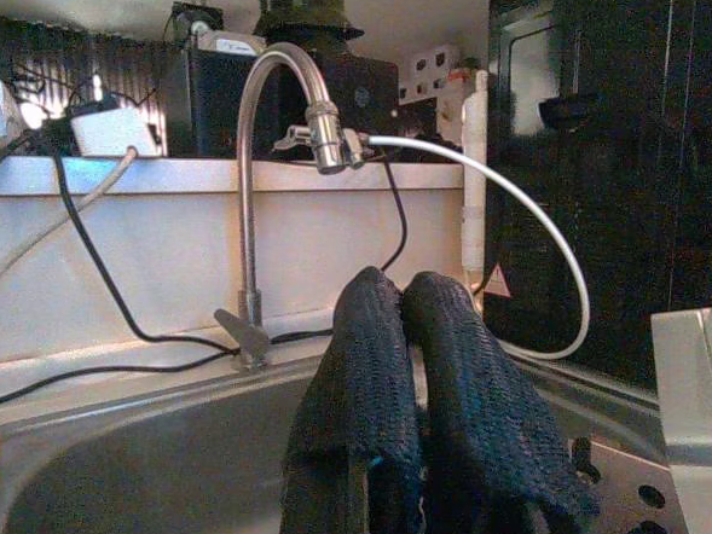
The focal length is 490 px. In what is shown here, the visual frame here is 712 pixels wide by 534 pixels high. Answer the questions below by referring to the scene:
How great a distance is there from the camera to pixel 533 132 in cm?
55.4

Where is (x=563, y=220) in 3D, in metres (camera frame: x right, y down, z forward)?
(0.228, -0.051, 0.531)

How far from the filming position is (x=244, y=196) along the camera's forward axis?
51.7 cm

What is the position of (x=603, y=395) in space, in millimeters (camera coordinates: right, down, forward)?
(243, 127, 475)

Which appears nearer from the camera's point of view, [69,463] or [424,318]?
[424,318]

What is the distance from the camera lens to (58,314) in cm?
49.1

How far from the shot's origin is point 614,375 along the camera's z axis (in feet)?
1.65

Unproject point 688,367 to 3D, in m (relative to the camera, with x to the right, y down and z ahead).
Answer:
(0.082, 0.025, 0.118)

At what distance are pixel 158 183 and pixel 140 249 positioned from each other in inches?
2.98

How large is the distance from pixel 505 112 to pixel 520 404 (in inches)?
22.89

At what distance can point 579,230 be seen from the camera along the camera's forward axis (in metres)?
0.52

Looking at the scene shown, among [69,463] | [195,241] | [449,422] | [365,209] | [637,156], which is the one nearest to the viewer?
[449,422]

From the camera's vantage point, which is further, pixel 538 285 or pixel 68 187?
pixel 538 285

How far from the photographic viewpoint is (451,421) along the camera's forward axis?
62 millimetres

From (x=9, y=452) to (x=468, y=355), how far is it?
45.7cm

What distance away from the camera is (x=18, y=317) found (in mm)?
472

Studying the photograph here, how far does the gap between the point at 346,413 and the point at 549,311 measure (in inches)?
21.56

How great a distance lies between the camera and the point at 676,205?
0.44 m

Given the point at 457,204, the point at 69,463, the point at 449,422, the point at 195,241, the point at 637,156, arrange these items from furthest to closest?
the point at 457,204
the point at 195,241
the point at 637,156
the point at 69,463
the point at 449,422

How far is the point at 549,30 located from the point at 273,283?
1.412 feet

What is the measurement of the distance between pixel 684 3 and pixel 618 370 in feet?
1.14

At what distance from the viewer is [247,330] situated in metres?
0.51

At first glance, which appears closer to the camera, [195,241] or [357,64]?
[195,241]
